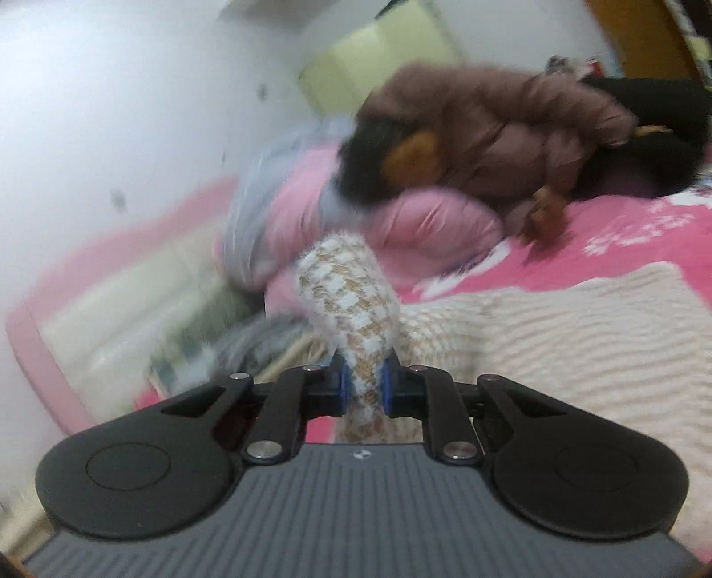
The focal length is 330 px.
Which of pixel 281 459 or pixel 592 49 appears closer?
pixel 281 459

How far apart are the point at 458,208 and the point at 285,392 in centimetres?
64.0

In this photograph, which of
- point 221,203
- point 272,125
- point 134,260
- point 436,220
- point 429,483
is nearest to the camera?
point 429,483

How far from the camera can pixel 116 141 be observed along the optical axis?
1143 mm

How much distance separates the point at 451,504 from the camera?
0.147 ft

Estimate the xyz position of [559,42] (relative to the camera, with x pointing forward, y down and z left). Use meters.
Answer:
(1.397, -1.496, -1.237)

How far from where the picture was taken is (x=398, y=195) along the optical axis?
2.238ft

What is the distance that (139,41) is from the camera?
1.234 metres

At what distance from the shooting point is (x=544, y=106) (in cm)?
54.8

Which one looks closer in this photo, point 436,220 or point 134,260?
point 436,220

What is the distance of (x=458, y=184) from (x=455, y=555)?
0.714 metres

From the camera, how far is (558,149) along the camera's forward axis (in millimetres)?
576

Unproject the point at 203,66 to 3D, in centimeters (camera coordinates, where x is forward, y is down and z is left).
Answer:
(156.7, -132.4, 97.7)

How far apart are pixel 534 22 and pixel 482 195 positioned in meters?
1.842

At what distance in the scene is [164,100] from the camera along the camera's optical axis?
136.2 cm

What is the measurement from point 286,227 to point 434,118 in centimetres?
45.3

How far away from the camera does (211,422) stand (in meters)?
0.063

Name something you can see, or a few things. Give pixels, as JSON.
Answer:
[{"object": "checked knit garment", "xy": [351, 307]}]
